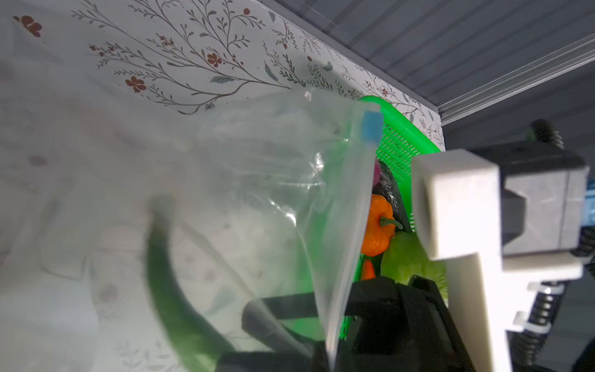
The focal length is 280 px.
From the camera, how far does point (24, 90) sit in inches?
9.34

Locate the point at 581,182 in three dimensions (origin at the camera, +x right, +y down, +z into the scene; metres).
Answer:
(0.081, -0.001, 0.070)

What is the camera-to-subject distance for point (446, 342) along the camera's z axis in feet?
0.358

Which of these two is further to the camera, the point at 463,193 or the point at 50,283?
the point at 50,283

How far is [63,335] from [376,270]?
323 millimetres

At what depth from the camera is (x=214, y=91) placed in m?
0.327

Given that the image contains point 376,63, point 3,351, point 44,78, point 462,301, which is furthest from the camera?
point 376,63

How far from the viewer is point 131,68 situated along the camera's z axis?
0.931ft

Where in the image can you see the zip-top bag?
(234, 155)

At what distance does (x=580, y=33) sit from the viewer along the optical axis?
47.7 cm

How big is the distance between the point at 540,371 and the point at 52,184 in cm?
32.8

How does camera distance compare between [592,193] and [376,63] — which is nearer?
[592,193]

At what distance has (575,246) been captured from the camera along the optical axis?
0.076 metres

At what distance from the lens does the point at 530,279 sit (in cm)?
8.0

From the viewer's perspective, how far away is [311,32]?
45.4cm

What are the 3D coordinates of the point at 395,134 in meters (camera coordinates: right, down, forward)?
(0.139, -0.067, 0.377)

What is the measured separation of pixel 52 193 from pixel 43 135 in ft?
0.138

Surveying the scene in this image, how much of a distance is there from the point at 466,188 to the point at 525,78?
0.704 metres
